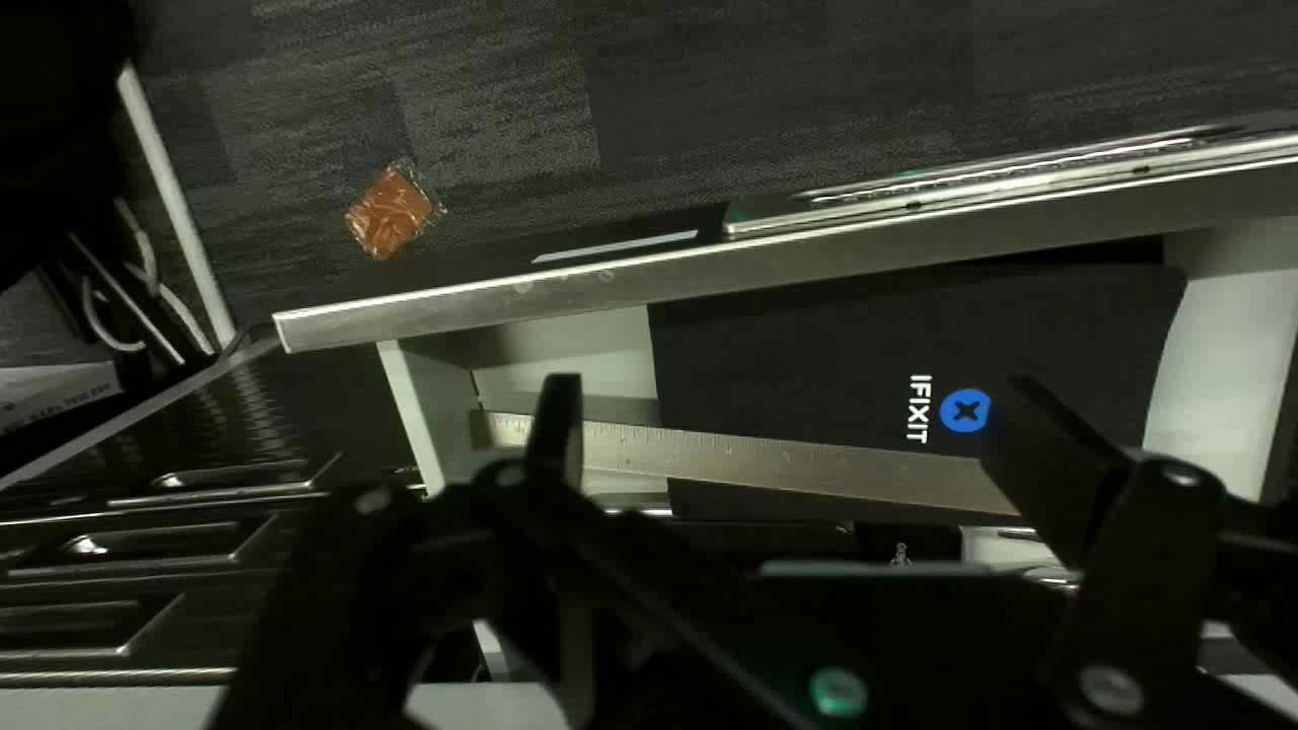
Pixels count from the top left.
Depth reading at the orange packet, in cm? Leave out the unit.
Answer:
114.1
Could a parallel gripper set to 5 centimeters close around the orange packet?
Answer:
No.
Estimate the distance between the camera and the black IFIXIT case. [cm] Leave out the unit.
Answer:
31.6
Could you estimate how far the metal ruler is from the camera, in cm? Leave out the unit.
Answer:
33.5
